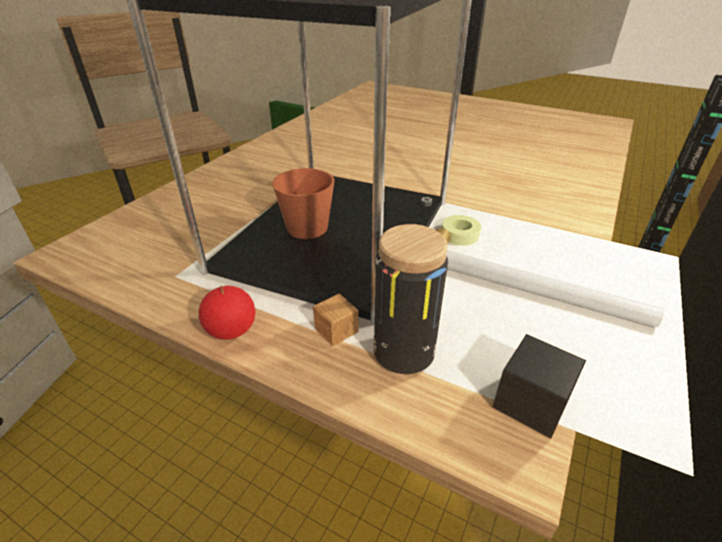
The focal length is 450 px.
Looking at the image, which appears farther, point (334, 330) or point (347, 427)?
point (334, 330)

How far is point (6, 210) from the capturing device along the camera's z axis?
104.9cm

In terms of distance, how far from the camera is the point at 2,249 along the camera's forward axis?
1051 mm

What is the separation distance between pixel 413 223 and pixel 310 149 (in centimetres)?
25.6

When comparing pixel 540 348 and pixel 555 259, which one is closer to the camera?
pixel 540 348

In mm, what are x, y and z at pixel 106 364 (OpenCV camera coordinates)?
(-805, 296, 1430)

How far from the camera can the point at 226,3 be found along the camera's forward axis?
0.396 m

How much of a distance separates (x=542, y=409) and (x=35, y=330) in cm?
138.5

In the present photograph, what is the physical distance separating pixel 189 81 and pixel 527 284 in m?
1.802

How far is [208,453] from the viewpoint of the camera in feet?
3.896

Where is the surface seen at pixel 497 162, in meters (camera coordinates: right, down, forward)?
(0.280, -0.223, 0.924)

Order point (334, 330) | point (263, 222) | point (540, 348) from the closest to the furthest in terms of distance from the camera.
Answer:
point (540, 348)
point (334, 330)
point (263, 222)

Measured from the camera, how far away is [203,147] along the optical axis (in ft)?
5.509

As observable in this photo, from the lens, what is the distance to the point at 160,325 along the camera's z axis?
0.546 metres

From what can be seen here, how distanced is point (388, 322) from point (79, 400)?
1265 mm

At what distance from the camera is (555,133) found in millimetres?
1054

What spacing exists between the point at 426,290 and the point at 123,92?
8.572 ft

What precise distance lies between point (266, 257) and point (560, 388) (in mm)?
406

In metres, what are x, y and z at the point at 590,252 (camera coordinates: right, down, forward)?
(0.340, -0.027, 0.668)

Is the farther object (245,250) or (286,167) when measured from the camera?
(286,167)

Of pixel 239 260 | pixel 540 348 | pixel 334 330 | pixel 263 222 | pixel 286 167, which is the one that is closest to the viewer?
pixel 540 348

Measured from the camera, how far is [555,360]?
42.4 cm

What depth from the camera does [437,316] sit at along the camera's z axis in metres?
0.446
